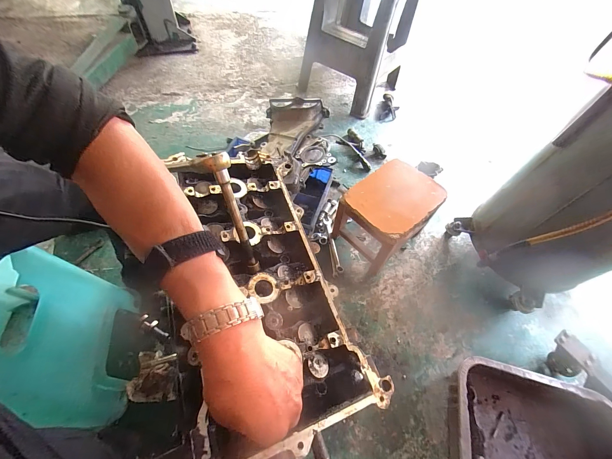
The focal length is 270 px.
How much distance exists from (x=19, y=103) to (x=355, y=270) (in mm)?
882

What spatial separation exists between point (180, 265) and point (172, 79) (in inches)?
60.83

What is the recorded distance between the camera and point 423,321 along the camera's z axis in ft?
2.82

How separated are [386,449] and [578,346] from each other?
0.61m

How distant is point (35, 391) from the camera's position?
1.522 feet

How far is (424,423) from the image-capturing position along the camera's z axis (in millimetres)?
717

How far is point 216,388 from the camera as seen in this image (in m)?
0.21

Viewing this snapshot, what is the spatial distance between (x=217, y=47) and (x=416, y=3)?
1.14 meters

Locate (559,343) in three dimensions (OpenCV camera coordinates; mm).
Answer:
(728, 326, 764)

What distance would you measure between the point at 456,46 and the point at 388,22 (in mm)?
544

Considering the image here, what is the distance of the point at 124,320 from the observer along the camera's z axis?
0.74 meters

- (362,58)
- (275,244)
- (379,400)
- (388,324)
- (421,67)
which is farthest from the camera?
(421,67)

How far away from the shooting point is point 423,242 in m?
1.03

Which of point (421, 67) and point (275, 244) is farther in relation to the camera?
point (421, 67)

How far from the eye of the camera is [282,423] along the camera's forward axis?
223 millimetres

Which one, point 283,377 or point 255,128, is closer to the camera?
point 283,377

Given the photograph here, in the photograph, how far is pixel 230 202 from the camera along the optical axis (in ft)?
1.10

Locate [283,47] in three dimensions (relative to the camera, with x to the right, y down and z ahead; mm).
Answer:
(-145, -1181, 1728)

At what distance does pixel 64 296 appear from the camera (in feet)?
1.82

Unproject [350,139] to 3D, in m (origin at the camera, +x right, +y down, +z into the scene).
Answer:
(0.211, -0.421, 1.251)

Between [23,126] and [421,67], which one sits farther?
[421,67]

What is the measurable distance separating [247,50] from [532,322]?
1.95 metres

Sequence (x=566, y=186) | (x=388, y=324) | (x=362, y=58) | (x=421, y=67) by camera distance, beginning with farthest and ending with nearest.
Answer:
1. (x=421, y=67)
2. (x=362, y=58)
3. (x=388, y=324)
4. (x=566, y=186)
